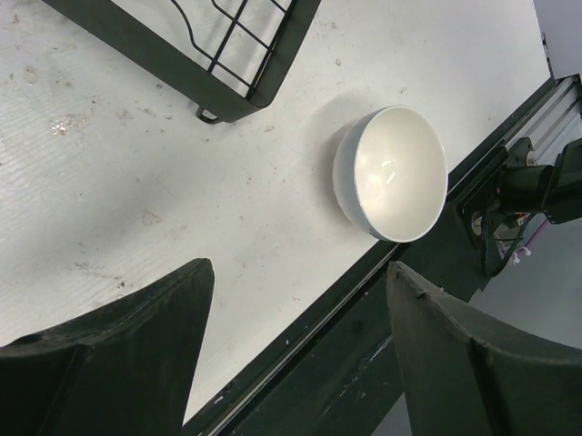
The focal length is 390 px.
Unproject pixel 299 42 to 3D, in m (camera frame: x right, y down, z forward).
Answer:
(0.006, -0.118, 0.265)

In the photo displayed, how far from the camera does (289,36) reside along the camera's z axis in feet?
0.938

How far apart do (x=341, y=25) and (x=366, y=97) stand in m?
0.071

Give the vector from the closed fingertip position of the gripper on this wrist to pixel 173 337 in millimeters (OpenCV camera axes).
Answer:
(-36, 15, -38)

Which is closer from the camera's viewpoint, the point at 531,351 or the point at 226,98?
the point at 531,351

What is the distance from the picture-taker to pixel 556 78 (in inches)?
26.32

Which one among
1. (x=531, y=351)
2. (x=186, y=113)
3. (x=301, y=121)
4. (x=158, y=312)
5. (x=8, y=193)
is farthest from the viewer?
(x=301, y=121)

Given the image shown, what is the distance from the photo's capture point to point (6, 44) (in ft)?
0.791

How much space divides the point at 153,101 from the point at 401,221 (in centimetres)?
23.3

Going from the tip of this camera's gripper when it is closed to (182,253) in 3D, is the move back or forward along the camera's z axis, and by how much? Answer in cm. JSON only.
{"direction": "forward", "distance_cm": 15.1}

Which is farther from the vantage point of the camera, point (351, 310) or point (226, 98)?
point (351, 310)

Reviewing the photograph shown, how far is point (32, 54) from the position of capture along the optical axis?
0.248 m

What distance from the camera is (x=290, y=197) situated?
0.351 m

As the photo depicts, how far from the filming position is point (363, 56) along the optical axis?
1.284 feet

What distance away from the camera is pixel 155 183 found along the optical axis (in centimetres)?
28.9

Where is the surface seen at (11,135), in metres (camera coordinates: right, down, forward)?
(-0.168, -0.049, 0.244)

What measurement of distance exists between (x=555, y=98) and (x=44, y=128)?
70.9 cm

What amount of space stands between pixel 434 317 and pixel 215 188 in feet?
0.811

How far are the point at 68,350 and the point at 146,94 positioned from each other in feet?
0.824

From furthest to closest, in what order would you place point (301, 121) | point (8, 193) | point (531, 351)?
point (301, 121) > point (8, 193) > point (531, 351)

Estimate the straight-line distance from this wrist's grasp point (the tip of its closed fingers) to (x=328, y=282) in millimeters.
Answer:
234

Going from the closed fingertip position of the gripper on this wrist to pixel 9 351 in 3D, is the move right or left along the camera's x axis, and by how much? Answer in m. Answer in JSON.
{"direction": "left", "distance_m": 0.048}

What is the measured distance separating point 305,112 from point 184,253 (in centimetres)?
16.3

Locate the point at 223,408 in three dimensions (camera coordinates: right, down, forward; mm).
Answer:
(-55, 156, 323)

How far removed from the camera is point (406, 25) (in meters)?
0.423

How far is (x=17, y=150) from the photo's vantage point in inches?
9.66

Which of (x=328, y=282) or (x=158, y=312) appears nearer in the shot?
(x=158, y=312)
